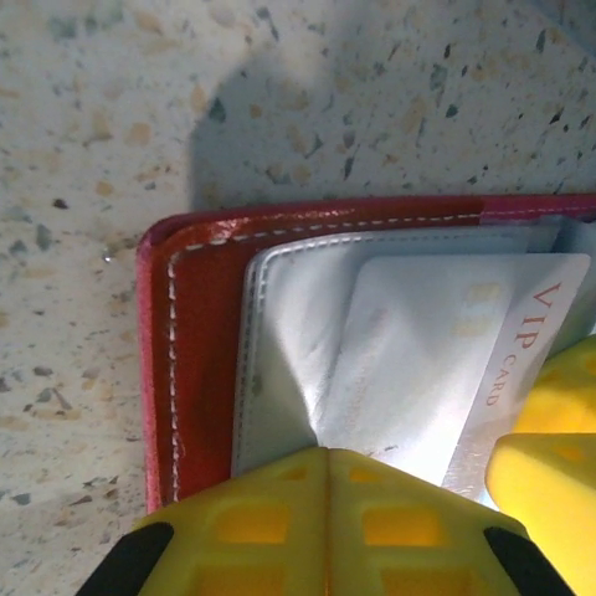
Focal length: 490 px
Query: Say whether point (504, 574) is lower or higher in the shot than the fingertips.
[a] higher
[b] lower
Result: [b] lower
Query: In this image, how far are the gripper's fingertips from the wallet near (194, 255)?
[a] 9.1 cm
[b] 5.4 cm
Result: [b] 5.4 cm
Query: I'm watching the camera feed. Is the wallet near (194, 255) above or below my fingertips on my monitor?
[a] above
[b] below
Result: [a] above
